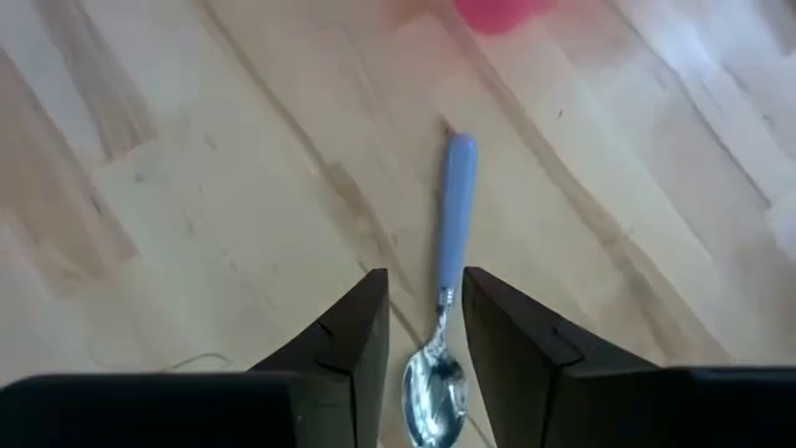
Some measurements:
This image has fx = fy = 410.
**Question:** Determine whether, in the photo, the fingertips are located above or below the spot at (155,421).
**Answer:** above

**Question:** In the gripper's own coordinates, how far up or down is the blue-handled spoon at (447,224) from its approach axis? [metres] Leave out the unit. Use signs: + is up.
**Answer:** -0.028

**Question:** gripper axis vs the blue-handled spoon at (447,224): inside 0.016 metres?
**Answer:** no

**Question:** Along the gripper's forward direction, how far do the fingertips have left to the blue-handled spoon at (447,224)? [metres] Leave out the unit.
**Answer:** 0.125

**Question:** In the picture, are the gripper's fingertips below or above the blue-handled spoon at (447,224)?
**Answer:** below

